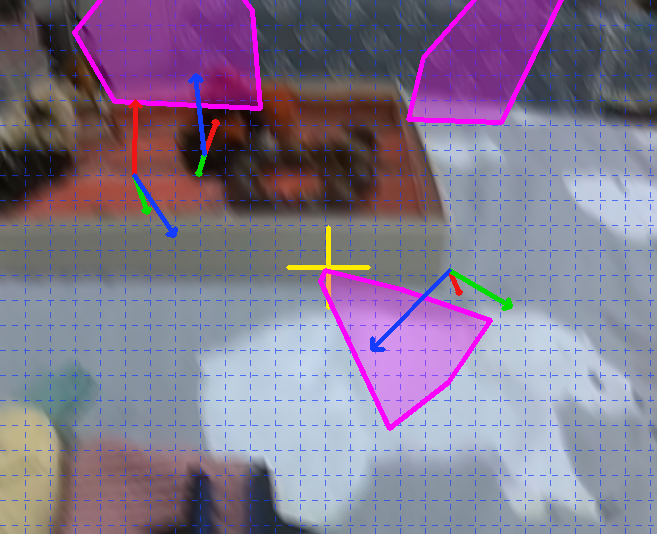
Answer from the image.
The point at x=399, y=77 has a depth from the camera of 62in.
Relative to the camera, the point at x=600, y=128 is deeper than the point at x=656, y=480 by 12in.
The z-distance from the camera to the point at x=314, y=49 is 60in.
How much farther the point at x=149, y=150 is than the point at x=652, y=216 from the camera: 3in.
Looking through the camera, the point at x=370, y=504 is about 7in away.
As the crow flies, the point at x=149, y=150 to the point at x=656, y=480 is 16in.
